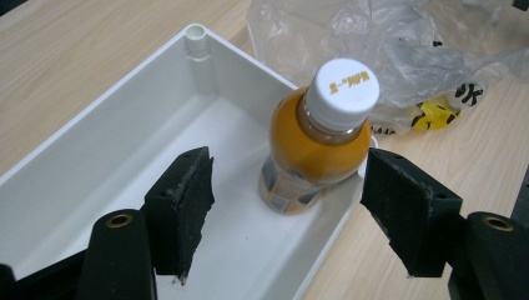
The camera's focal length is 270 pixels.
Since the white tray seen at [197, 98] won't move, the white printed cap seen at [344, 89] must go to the left in the image to meet it.
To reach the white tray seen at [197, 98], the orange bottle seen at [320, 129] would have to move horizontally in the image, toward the left.
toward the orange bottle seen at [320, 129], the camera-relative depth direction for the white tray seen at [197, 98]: closer
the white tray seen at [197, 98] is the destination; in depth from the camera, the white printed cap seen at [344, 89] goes farther
